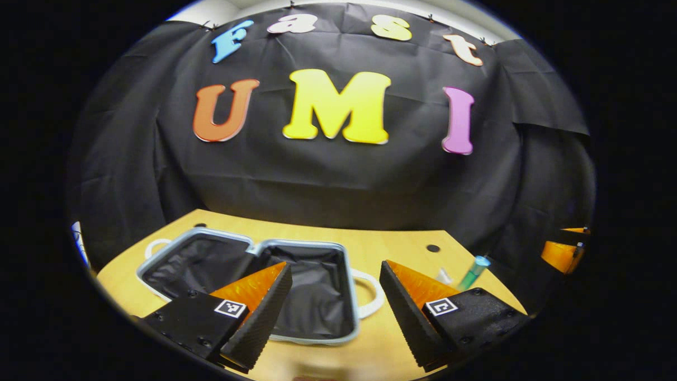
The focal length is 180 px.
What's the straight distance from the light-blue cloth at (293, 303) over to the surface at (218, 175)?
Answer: The camera can't see the light-blue cloth from here.
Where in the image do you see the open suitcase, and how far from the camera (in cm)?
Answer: (314, 287), 29.9 cm
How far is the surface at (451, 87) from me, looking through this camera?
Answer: 43.7 cm
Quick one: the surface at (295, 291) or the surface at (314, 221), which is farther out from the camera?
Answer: the surface at (314, 221)
